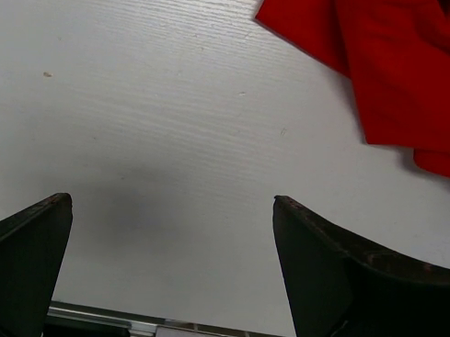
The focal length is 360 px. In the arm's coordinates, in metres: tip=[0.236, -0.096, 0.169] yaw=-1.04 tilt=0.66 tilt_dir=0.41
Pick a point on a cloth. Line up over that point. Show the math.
Cloth: at (387, 11)
Spot straight below the gripper: (161, 139)
Error right in the image: about 0.148 m
Error up in the image: about 0.093 m
Image right, in the arm's axes = (cos(yaw), sin(yaw)) = (cos(-1.04), sin(-1.04)) = (0.506, -0.862)
Image up, in the arm's axes = (-sin(yaw), cos(yaw)) = (0.862, 0.506)
Move = error right * image right + error up * image up = 0.148 * (0.506, -0.862) + 0.093 * (0.862, 0.506) = (0.155, -0.081) m
Target = tip + move = (0.236, -0.096) + (0.155, -0.081) = (0.391, -0.177) m
Distance to move = sqrt(0.155^2 + (-0.081)^2) = 0.175 m
Already lined up (within 0.02 m)? 0.175 >= 0.02, so no
